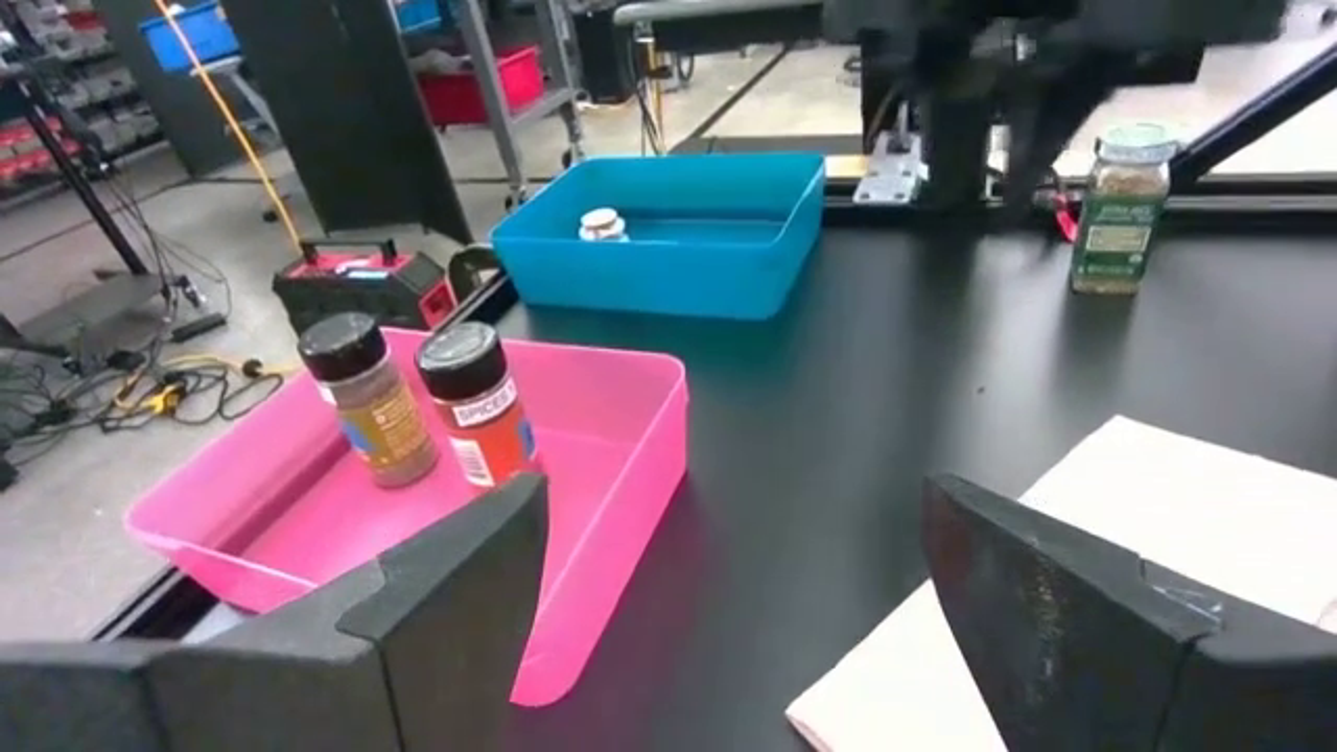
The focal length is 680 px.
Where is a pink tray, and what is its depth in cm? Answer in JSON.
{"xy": [266, 519], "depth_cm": 41.1}
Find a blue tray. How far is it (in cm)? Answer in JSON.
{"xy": [721, 209], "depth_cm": 65.2}
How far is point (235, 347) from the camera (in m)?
2.515
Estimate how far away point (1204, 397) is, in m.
0.381
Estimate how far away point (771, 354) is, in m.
0.480
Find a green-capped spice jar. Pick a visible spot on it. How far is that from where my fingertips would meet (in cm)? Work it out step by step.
Where the fingertips would meet: at (737, 500), depth ≈ 11.0 cm
Green-capped spice jar: at (1135, 149), depth ≈ 42.8 cm
Forward = object depth − fingertip depth = 42.8 − 11.0 = 31.8 cm
Right of the fingertips ≈ 28.4 cm
Down from the fingertips ≈ -16.8 cm
Total distance = √(forward² + right² + down²) = √(31.8² + 28.4² + (-16.8)²) = 45.8 cm
